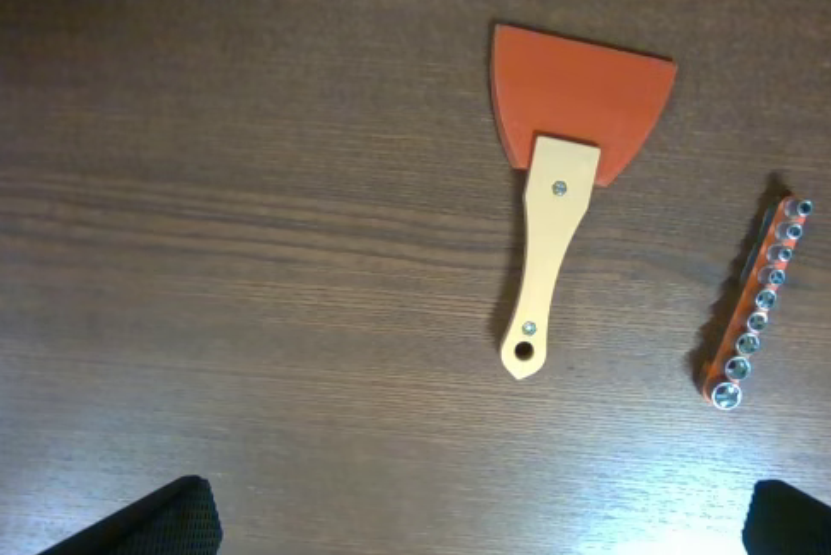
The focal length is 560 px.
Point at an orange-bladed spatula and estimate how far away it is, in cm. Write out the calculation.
Location: (581, 91)
Endpoints: (514, 375), (586, 43)
Apparent size = sqrt((586 - 514)**2 + (375 - 43)**2) = 340 px
True size ~ 18.1 cm
Depth = focal length * true size / apparent size = 560 * 18.1 / 340 = 29.8 cm
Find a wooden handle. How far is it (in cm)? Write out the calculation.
Location: (562, 161)
Endpoints: (514, 376), (569, 143)
Apparent size = sqrt((569 - 514)**2 + (376 - 143)**2) = 239 px
True size ~ 12.7 cm
Depth = focal length * true size / apparent size = 560 * 12.7 / 239 = 29.8 cm
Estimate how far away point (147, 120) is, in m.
0.304
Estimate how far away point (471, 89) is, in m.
0.301
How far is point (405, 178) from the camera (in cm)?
30.7
